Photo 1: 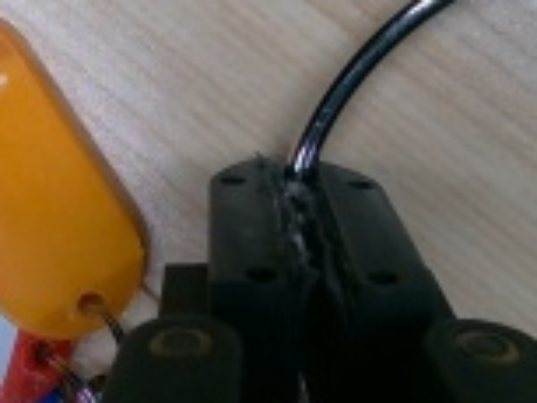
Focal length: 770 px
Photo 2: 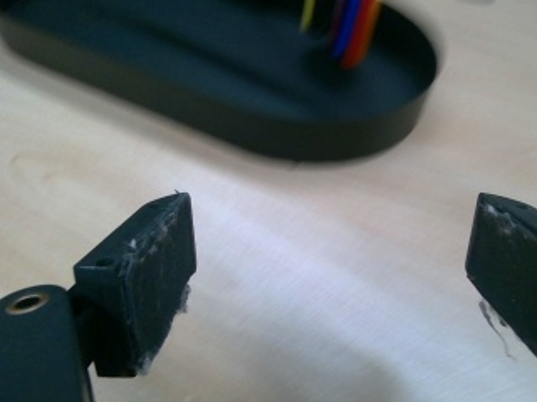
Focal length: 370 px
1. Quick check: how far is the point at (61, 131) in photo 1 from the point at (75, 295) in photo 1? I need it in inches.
Close to 0.9 in.
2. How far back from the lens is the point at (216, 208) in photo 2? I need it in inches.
6.5 in.
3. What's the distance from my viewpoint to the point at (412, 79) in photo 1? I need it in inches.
That's 4.1 in.
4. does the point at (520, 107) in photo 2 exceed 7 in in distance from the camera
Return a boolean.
true
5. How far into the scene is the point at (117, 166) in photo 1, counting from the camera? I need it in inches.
That's 4.1 in.
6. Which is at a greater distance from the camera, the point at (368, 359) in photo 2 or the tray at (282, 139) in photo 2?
The tray at (282, 139) in photo 2, by depth.
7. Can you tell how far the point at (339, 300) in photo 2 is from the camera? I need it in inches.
Approximately 5.4 in.
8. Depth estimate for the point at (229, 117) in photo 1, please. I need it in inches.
That's 4.1 in.
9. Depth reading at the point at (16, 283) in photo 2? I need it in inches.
Estimated at 5.5 in.
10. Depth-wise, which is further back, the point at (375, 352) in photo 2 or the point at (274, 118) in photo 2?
I'd go with the point at (274, 118) in photo 2.
